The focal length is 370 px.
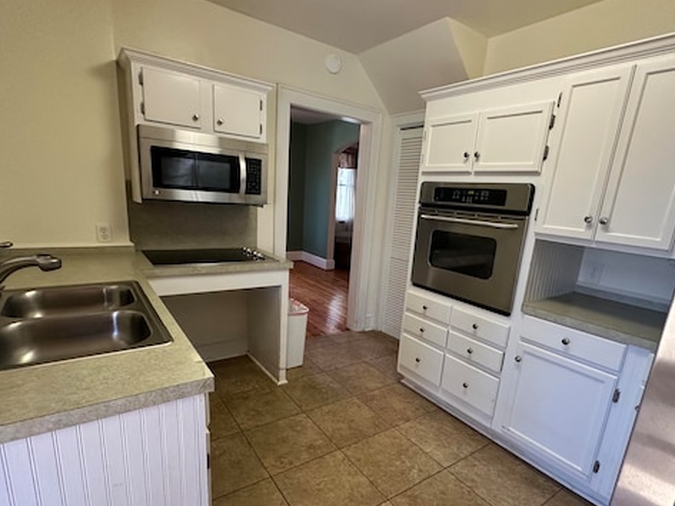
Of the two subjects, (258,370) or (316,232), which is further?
(316,232)

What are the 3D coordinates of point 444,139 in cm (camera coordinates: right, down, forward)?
(69, -71, 241)

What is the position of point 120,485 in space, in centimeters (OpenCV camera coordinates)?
(-54, 59, 88)

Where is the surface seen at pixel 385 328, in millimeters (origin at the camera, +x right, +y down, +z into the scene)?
(517, 824, 3844)

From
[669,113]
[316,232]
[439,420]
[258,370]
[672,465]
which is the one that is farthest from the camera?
[316,232]

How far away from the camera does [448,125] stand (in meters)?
2.38

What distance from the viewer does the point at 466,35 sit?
2681mm

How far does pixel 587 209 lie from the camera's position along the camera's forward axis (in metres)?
1.75

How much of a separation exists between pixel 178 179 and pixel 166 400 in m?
1.68

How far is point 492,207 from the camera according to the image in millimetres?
2088

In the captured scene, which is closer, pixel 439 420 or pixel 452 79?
pixel 439 420

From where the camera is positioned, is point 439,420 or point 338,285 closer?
point 439,420

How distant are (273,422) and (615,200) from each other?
2.19 meters

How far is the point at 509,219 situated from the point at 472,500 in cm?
147

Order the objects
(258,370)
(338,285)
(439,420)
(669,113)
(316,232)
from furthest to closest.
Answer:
(316,232)
(338,285)
(258,370)
(439,420)
(669,113)

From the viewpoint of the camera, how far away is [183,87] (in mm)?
2267

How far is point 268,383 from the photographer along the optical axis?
2.68m

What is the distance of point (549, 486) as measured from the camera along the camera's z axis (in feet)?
5.91

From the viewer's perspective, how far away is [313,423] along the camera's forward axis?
2.23m

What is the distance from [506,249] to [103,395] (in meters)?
1.92

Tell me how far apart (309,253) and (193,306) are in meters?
4.62

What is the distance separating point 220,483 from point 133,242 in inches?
66.3

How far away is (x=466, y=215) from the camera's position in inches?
87.1
